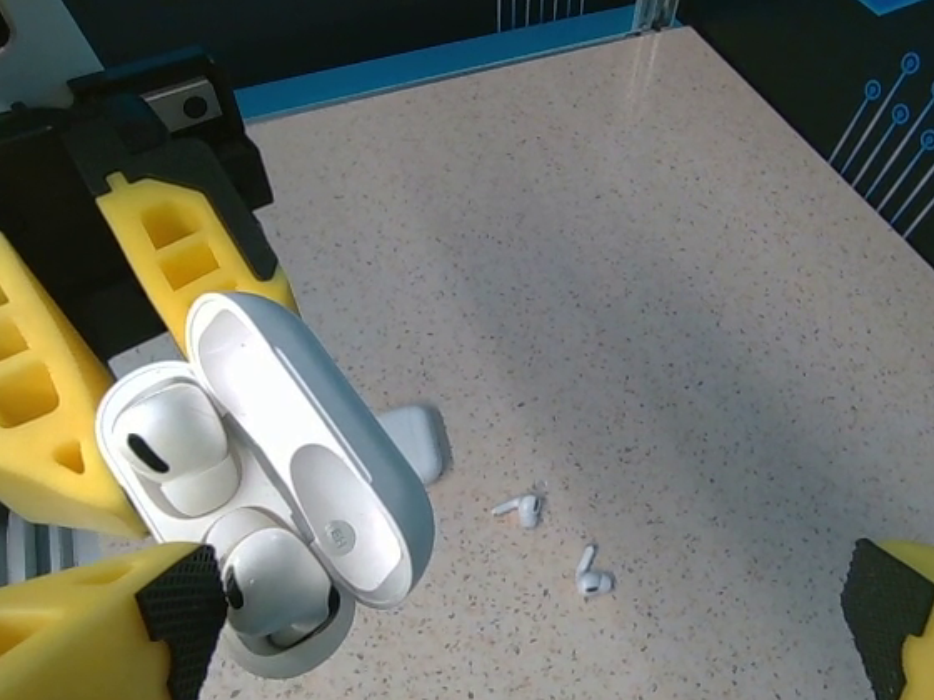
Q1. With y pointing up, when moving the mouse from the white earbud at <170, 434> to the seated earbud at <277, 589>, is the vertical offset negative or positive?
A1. Negative

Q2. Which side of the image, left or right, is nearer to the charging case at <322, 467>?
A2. Left

